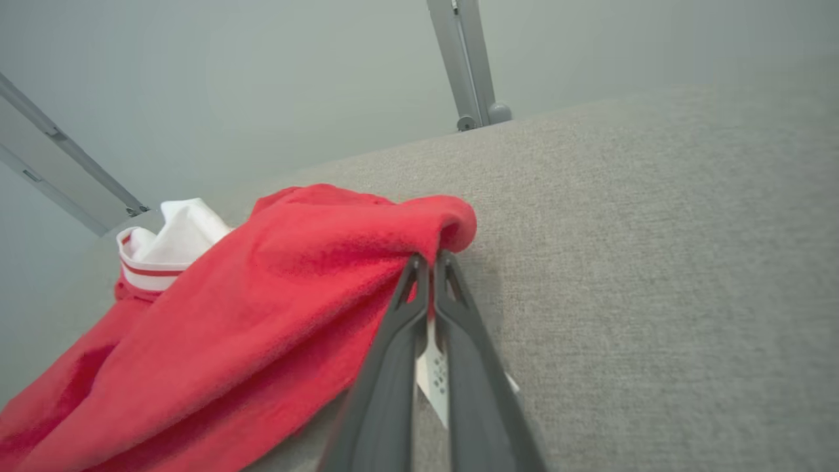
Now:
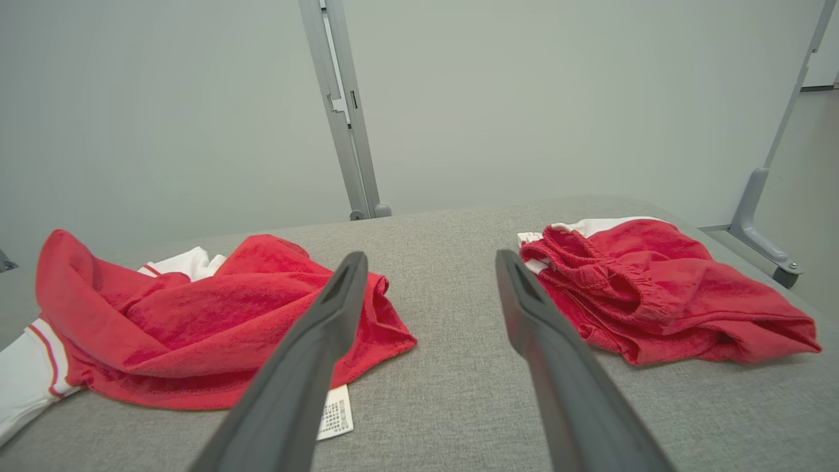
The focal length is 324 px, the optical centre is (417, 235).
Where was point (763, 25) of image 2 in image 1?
out of view
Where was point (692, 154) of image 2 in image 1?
out of view
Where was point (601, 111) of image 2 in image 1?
out of view
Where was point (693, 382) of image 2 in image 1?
out of view
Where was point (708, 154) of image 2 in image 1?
out of view
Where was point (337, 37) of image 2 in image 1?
out of view
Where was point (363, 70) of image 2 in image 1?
out of view
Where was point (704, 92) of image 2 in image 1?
out of view
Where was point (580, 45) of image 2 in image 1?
out of view
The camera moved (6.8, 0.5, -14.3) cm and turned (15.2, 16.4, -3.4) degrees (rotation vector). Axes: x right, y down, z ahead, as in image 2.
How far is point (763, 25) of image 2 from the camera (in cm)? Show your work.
In image 1: out of view, so can't triangulate
Depth ≈ 52.5 cm
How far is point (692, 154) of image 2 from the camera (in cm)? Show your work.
In image 1: out of view, so can't triangulate
Depth ≈ 65.5 cm
